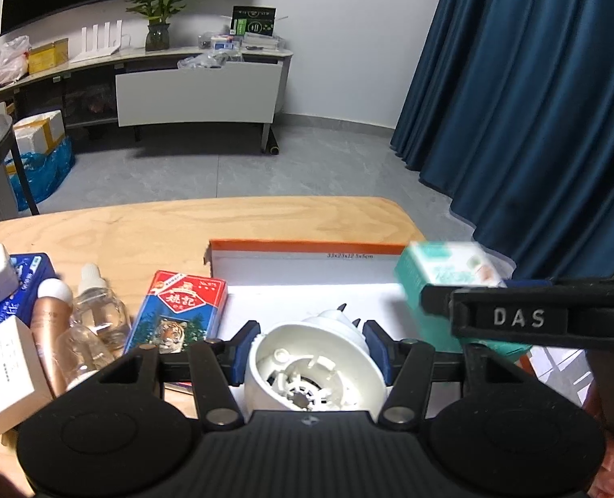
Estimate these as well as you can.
### camera to the point at 523,180 distance pls
[centimetres] Round it.
80cm

### Quick one: depth of the point at 511,90? [centimetres] Round it.
78cm

### Camera distance of the point at 228,115? [centimetres] Round it.
98cm

### Distance from camera: which is greater, the point at 180,330 or the point at 371,114?
The point at 371,114

### Pick the nearer of the point at 558,233 and the point at 239,257.
The point at 239,257

### The point at 371,114 to the point at 558,233, how far? [centimetres] Round it.
117cm

